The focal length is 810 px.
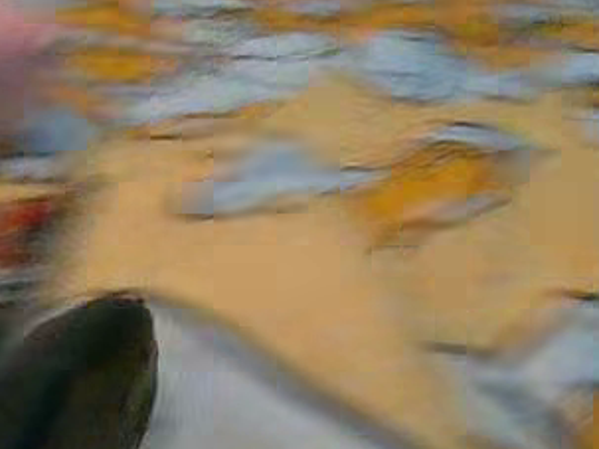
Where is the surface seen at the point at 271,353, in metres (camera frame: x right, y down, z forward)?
(-0.011, 0.054, 0.334)

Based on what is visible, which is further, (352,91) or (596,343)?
(352,91)

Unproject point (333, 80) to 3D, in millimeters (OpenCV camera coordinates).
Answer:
(29, -121, 691)

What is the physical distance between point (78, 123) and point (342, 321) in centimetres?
35.7

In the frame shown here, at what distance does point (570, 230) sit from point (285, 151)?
0.174m

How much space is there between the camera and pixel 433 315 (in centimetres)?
38.9

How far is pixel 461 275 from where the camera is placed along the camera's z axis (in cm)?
41.8

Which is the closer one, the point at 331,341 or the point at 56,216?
the point at 331,341

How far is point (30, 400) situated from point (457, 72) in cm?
68.4

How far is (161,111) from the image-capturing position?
0.670 metres

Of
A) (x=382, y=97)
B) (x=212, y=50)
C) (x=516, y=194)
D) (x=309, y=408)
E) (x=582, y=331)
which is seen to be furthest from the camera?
(x=212, y=50)

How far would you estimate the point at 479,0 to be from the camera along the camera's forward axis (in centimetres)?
99.6

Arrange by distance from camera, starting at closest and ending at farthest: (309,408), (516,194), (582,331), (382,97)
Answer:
(309,408) < (582,331) < (516,194) < (382,97)

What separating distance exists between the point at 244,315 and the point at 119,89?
1.396 ft

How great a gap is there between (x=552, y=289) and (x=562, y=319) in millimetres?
23

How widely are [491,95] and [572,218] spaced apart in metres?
0.214

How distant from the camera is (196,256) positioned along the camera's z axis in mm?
387

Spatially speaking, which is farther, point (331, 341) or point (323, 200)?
point (323, 200)

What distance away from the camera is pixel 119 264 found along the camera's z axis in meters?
0.397

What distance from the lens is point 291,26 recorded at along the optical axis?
2.983 ft

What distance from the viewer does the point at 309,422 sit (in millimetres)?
313

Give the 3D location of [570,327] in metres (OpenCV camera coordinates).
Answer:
(0.135, 0.051, 0.391)

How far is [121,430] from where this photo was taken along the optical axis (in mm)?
90
